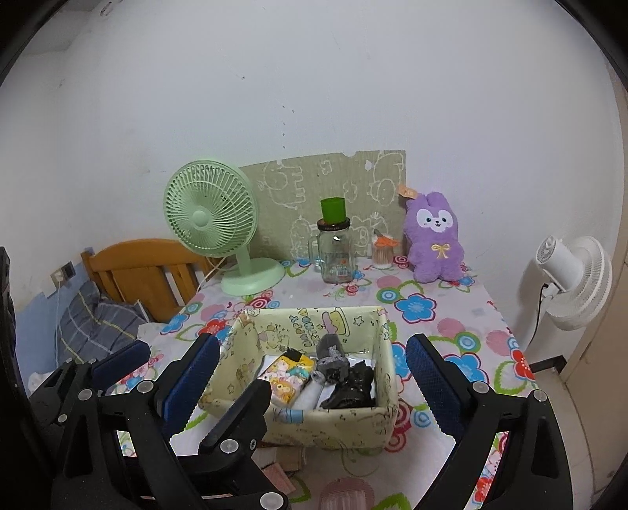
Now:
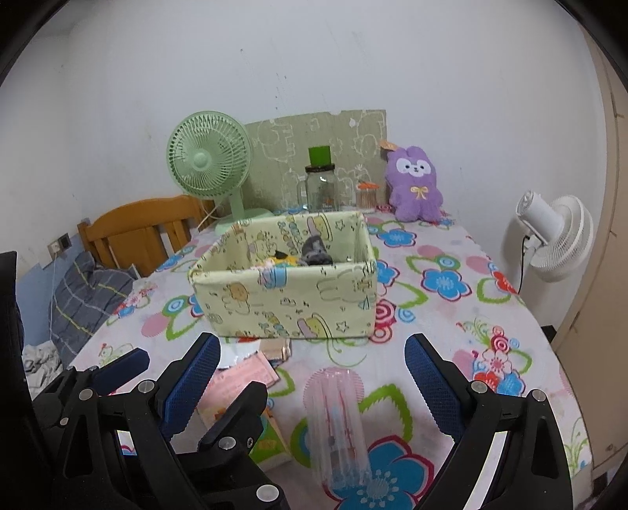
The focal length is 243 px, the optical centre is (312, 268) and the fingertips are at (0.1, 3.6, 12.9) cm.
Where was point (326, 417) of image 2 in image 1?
out of view
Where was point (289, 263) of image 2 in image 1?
[303, 369]
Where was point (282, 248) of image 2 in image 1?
[294, 343]
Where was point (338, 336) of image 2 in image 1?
[353, 448]
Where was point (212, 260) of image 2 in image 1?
[220, 369]
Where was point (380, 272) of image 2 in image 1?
[398, 362]
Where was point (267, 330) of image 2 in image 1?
[282, 441]
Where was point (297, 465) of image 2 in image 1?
out of view
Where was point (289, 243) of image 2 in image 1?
[303, 336]
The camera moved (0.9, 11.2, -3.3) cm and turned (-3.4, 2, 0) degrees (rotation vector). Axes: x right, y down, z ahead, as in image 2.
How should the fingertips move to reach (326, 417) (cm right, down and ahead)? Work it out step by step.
Same point in image 1: out of view, so can't triangulate
Depth ≈ 16.5 cm
Right of the camera ≈ 1.2 cm
Down from the camera ≈ 11.7 cm
From the fingertips = (right, down, depth) − fingertips = (1.2, 11.7, 16.5) − (0.1, 3.6, 12.9) = (1.1, 8.1, 3.6) cm
Between the fingers? no
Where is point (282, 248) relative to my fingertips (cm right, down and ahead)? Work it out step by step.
Same point in image 1: (294, 343)
Lens distortion: small
With the camera's turn undone = (294, 343) rotated by (3.4, -2, 0) degrees = (286, 328)
Parallax in y = 328 − 248 = 80 px
Pixels from centre = 328 − 268 = 60 px
Depth = (focal length × move down − pixels from centre × move ahead) / parallax = (243 × 11.2 − 60 × (-3.3)) / 80 = (2721.6 − (-198)) / 80 = 2919.6 / 80 = 36.5 cm
Right of the camera = (x − centre x) × depth / focal length = (282 − 312) × 36.5 / 243 = -4.5 cm
Down from the camera = (y − centre y) × depth / focal length = (248 − 268) × 36.5 / 243 = -3.0 cm
From the fingertips = (right, down, depth) − fingertips = (-4.5, -3.0, 36.5) − (0.1, 3.6, 12.9) = (-4.6, -6.6, 23.6) cm
Between the fingers? no
